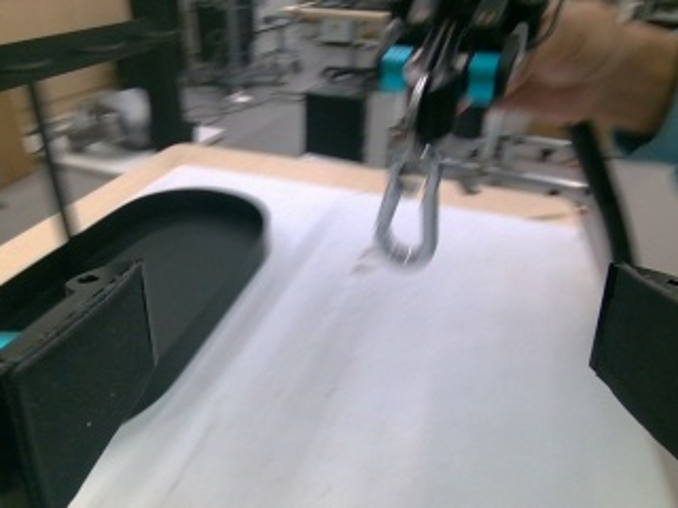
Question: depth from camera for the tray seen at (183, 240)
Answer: 457 millimetres

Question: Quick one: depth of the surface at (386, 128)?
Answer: 2118 millimetres

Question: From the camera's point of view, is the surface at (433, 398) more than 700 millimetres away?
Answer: nope

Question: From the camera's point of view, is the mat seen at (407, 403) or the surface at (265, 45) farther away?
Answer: the surface at (265, 45)

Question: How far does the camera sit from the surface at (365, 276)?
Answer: 425 millimetres

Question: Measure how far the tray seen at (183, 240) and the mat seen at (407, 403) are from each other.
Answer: 276 millimetres

